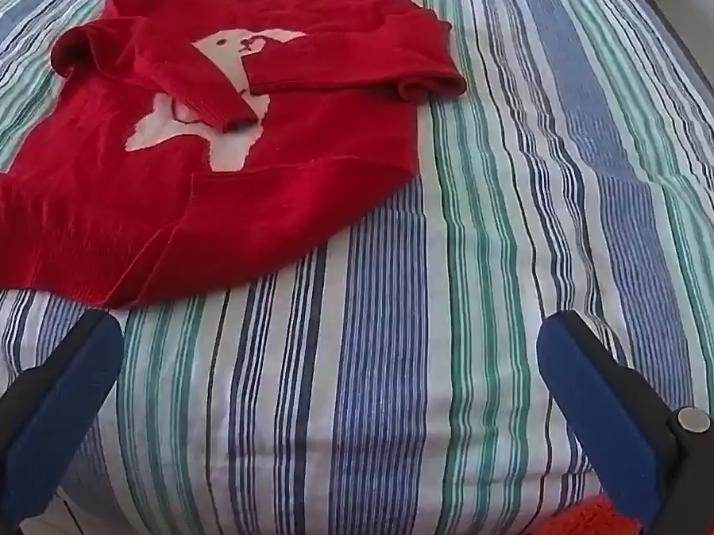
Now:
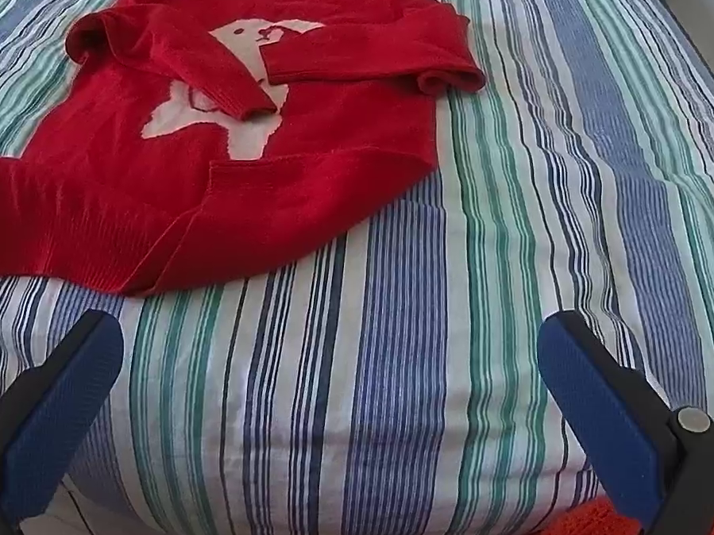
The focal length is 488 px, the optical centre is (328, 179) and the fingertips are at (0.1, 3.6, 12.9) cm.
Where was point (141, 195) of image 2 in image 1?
[125, 208]
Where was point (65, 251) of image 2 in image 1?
[51, 264]
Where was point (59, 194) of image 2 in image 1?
[45, 208]
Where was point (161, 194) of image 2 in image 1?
[144, 207]
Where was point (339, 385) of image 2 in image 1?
[321, 393]
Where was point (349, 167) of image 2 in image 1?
[330, 176]
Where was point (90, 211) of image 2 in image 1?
[75, 225]
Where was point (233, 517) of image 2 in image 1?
[222, 524]
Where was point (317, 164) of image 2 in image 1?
[297, 174]
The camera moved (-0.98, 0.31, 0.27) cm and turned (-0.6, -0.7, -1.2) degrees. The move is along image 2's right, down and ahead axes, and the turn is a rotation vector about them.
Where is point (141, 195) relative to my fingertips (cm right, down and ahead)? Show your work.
Match in image 1: (125, 208)
Lens distortion: small
With the camera's turn undone = (125, 208) rotated by (0.6, 0.7, 1.2) degrees = (132, 199)
Shift in x = 132 − 141 = -9 px, too small to triangulate
Depth ≈ 33.5 cm
Right of the camera ≈ -13.5 cm
Down from the camera ≈ 1.2 cm
From the fingertips = (right, down, depth) − fingertips = (-13.5, 1.2, 33.5) − (0.1, 3.6, 12.9) = (-13.6, -2.4, 20.6) cm
Would closing now pinch that exact spot? no
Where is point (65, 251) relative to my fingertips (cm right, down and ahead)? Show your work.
Match in image 1: (51, 264)
Lens distortion: too large to triangulate
Depth ≈ 30.4 cm
Right of the camera ≈ -18.5 cm
Down from the camera ≈ 5.0 cm
From the fingertips = (right, down, depth) − fingertips = (-18.5, 5.0, 30.4) − (0.1, 3.6, 12.9) = (-18.6, 1.4, 17.5) cm
Would closing now pinch that exact spot? no
